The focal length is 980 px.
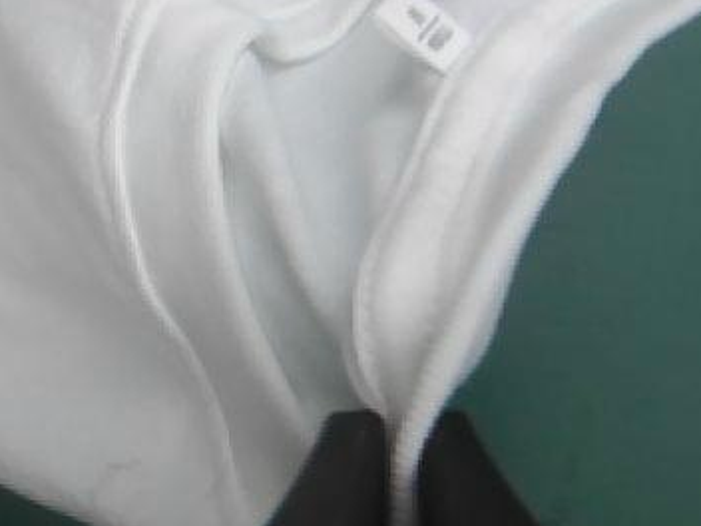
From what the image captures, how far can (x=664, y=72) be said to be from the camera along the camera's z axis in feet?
0.990

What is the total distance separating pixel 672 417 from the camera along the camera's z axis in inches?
12.01

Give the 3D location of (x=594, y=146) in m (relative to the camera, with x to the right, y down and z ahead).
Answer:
(0.076, -0.036, 0.303)

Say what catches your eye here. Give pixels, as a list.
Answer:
- ribbed collar (540, 132)
- small white label (421, 30)

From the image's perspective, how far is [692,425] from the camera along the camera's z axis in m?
0.305

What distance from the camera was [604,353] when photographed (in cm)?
30.5

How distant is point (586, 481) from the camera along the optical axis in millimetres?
306

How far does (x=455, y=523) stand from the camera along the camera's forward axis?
0.310 ft

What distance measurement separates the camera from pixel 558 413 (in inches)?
12.03

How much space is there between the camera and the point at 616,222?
304 mm
